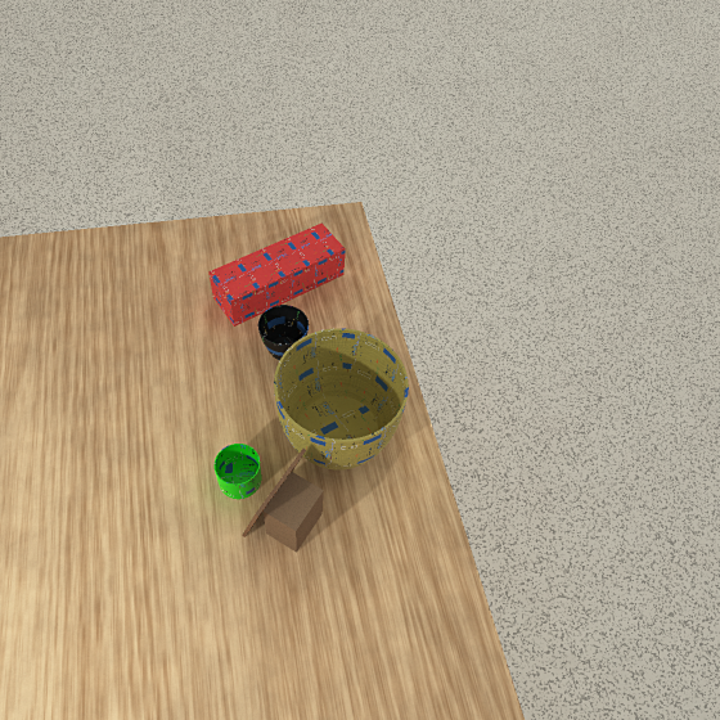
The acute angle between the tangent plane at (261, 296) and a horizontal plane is 90 deg.
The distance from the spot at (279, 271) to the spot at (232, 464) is 0.358 m.
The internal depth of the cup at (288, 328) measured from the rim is 0.069 m.
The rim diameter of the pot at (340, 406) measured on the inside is 0.190 m.
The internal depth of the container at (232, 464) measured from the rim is 0.053 m.
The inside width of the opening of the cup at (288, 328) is 0.083 m.
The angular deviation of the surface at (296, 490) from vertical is 90 deg.
